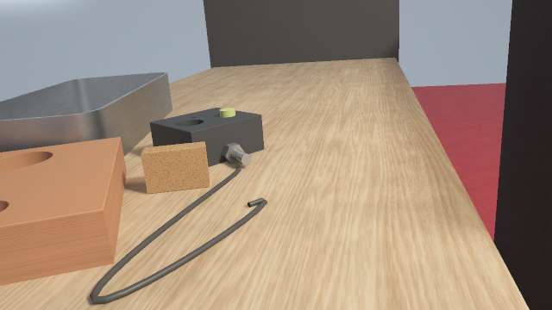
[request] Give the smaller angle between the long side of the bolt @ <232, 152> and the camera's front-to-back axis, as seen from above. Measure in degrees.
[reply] 29
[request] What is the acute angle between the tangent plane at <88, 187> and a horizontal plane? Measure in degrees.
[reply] 0
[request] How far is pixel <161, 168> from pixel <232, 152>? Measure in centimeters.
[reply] 8.6
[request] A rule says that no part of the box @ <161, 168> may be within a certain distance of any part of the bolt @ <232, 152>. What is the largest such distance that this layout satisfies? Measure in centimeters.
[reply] 3.7
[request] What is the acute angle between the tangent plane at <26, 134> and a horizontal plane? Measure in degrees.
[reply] 90
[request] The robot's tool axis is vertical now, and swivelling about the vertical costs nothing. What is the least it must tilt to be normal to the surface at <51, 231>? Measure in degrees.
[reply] 90
